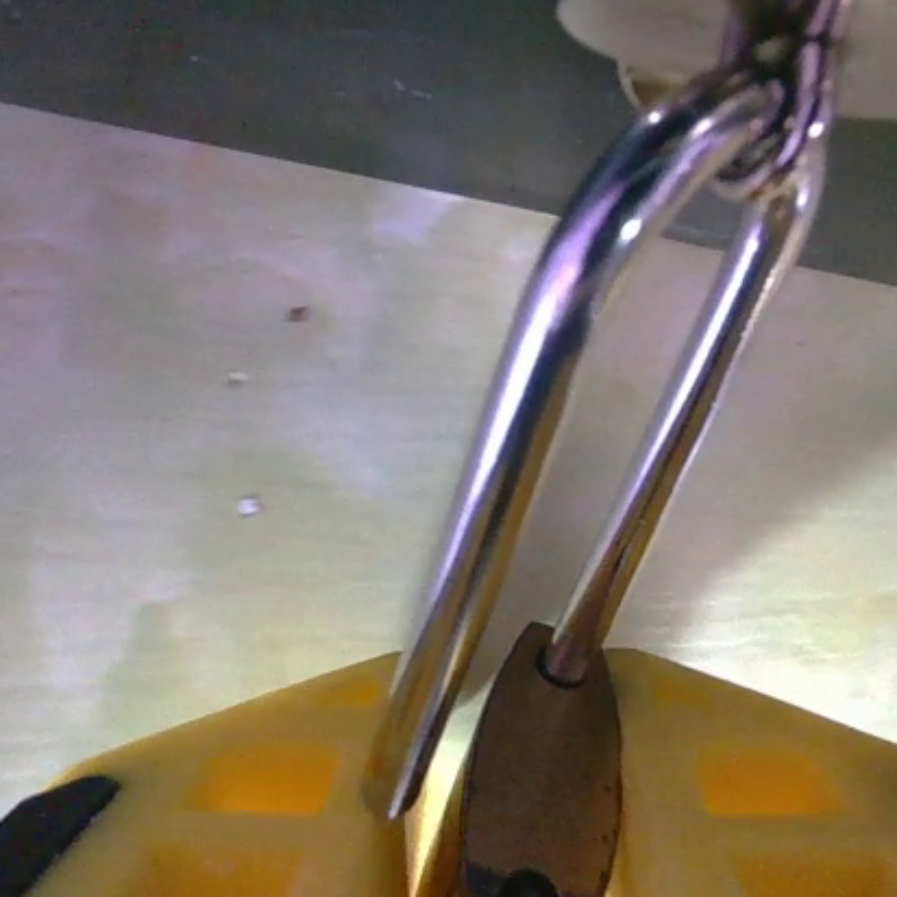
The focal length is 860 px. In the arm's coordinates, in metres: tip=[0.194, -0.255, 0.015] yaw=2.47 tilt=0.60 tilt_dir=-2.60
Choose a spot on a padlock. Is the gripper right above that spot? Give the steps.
Padlock: at (545, 769)
Where the gripper would land: (508, 641)
Error right in the picture ~ 0.000 m
Error up in the picture ~ -0.008 m
Picture right, in the arm's axes = (cos(yaw), sin(yaw)) = (cos(2.47), sin(2.47)) = (-0.783, 0.622)
Picture up, in the arm's axes = (-sin(yaw), cos(yaw)) = (-0.622, -0.783)
Move = error right * picture right + error up * picture up = 0.000 * (-0.783, 0.622) + (-0.008) * (-0.622, -0.783) = (0.005, 0.006) m
Goal = tip + move = (0.194, -0.255) + (0.005, 0.006) = (0.199, -0.249) m
Length of the move = sqrt(0.005**2 + 0.006**2) = 0.008 m
Lined up (within 0.02 m)? 0.008 < 0.02, so yes
